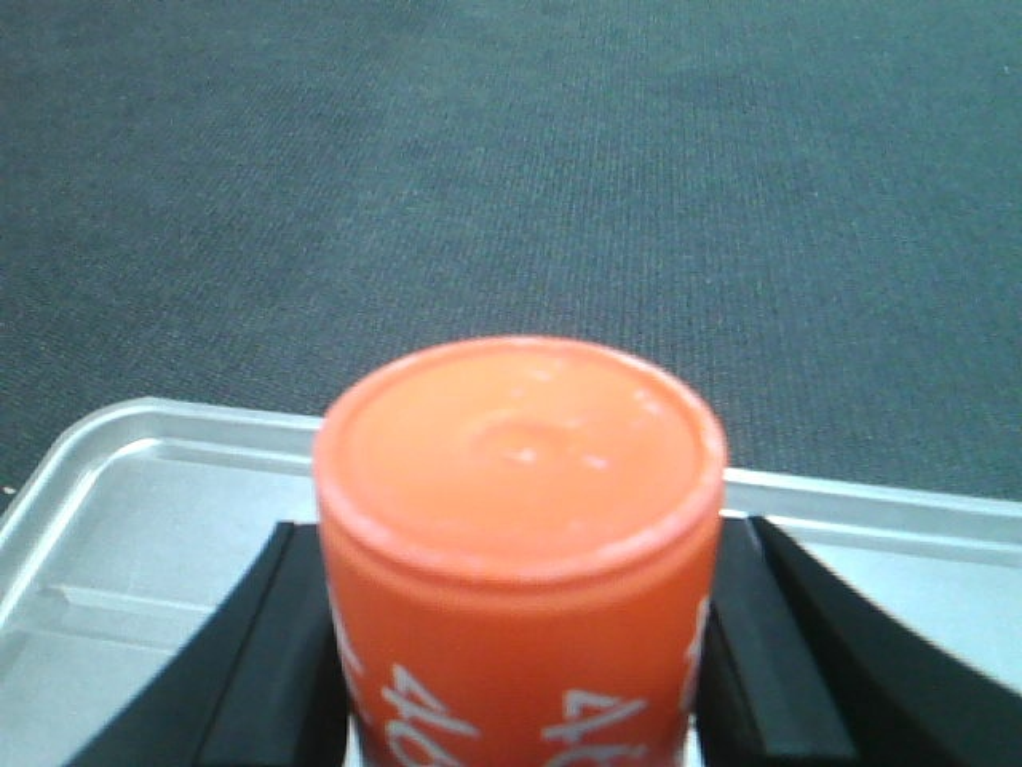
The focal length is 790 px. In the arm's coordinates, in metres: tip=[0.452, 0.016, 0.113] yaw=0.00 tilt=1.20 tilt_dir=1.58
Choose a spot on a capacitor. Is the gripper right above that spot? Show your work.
Capacitor: pixel (519, 481)
Where the gripper would land: (513, 552)
Error right in the picture ~ 0.000 m
Error up in the picture ~ -0.019 m, ignoring height (the point only appears above the landing spot because of the viewpoint)
Picture right, in the arm's axes = (cos(yaw), sin(yaw)) = (cos(0.00), sin(0.00)) = (1.000, 0.000)
Picture up, in the arm's axes = (-sin(yaw), cos(yaw)) = (0.000, 1.000)
Move = error right * picture right + error up * picture up = 0.000 * (1.000, 0.000) + (-0.019) * (0.000, 1.000) = (0.000, -0.019) m
New position = tip + move = (0.452, 0.016) + (0.000, -0.019) = (0.452, -0.003) m
Length of the move = sqrt(0.000**2 + (-0.019)**2) = 0.019 m
Lined up (within 0.02 m)? 0.019 < 0.02, so yes
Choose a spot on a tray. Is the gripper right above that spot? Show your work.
Tray: pixel (146, 512)
Where the gripper would land: (513, 552)
Error right in the picture ~ -0.079 m
Error up in the picture ~ 0.036 m
Picture right, in the arm's axes = (cos(yaw), sin(yaw)) = (cos(0.00), sin(0.00)) = (1.000, 0.000)
Picture up, in the arm's axes = (-sin(yaw), cos(yaw)) = (0.000, 1.000)
Move = error right * picture right + error up * picture up = -0.079 * (1.000, 0.000) + 0.036 * (0.000, 1.000) = (-0.079, 0.036) m
New position = tip + move = (0.452, 0.016) + (-0.079, 0.036) = (0.373, 0.052) m
Length of the move = sqrt((-0.079)**2 + 0.036**2) = 0.087 m
Lined up (within 0.02 m)? 0.087 >= 0.02, so no
